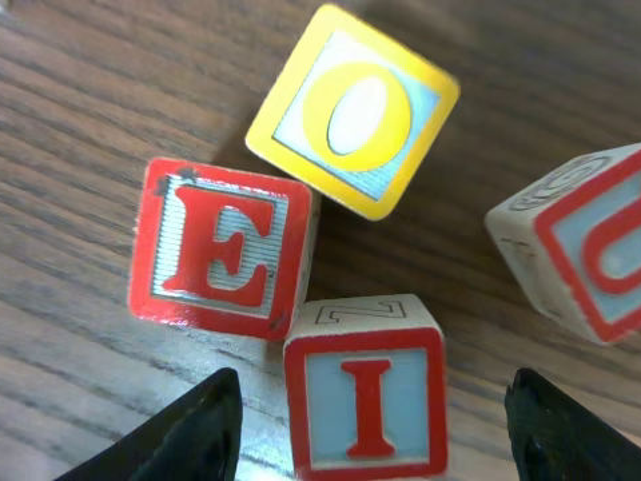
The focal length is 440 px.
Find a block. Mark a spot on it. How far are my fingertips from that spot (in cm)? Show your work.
Where the fingertips would meet: at (366, 394), depth ≈ 9.5 cm
Block: at (359, 102), depth ≈ 7.7 cm
Forward = object depth − fingertip depth = 7.7 − 9.5 = -1.8 cm
Right of the fingertips ≈ -0.1 cm
Down from the fingertips ≈ -5.8 cm
Distance = √(forward² + right² + down²) = √((-1.8)² + (-0.1)² + (-5.8)²) = 6.1 cm
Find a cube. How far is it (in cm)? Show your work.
Pixel: (365, 341)
Edges: (287, 393), (443, 383)
Apparent size = √((443 − 287)² + (393 − 383)²) = 156 px
Actual size ≈ 3.0 cm
Distance = focal length × actual size / apparent size = 440 × 3.0 / 156 = 8.5 cm
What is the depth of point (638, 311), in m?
0.083
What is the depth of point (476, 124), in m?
0.109
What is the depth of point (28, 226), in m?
0.107
